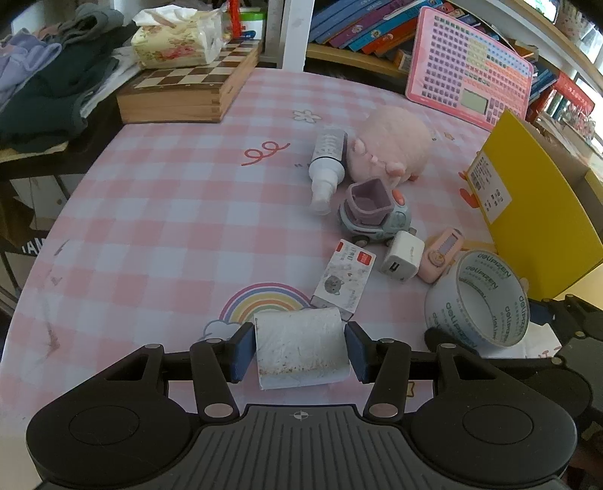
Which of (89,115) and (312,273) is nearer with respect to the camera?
(312,273)

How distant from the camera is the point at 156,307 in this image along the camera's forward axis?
0.180m

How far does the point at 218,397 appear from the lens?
0.066 meters

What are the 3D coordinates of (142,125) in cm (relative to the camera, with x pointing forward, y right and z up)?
(29.6, -21.0, 17.7)

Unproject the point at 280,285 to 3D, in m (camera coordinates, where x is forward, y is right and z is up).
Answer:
(0.204, -0.015, -0.018)

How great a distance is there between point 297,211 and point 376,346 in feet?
0.530

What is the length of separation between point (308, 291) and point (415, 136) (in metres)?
0.181

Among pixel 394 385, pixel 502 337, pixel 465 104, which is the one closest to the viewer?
pixel 394 385

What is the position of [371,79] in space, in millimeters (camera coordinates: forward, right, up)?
(489, 146, 378)

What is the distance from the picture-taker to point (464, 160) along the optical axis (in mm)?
358

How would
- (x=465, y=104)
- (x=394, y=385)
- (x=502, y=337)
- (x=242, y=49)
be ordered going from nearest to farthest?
(x=394, y=385) → (x=502, y=337) → (x=242, y=49) → (x=465, y=104)

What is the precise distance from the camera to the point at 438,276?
0.219 metres

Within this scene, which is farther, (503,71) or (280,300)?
(503,71)

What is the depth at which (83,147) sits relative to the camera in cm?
25.3

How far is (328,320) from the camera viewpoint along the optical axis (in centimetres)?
15.0

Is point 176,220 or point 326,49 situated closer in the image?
point 176,220

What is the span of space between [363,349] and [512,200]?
264 millimetres

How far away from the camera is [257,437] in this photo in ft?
0.169

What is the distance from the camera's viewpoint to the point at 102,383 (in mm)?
61

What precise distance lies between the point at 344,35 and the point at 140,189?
1.657ft

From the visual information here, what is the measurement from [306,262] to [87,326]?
18.0cm

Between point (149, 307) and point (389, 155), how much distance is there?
0.757 ft

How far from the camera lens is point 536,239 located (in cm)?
20.3
